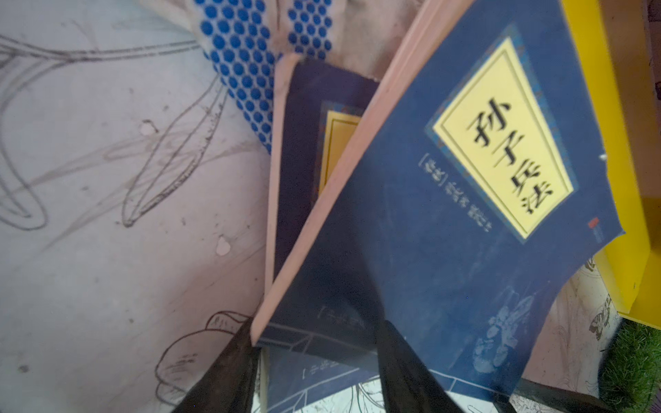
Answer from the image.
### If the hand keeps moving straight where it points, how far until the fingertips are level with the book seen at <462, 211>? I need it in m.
about 0.019 m

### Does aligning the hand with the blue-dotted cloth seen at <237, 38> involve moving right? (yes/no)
no

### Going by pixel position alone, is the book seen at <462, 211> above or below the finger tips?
above

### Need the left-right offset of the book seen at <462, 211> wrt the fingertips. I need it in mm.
right: 59 mm

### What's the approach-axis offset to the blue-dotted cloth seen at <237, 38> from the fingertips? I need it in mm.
about 24 mm

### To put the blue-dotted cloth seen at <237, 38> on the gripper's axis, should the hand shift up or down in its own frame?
up

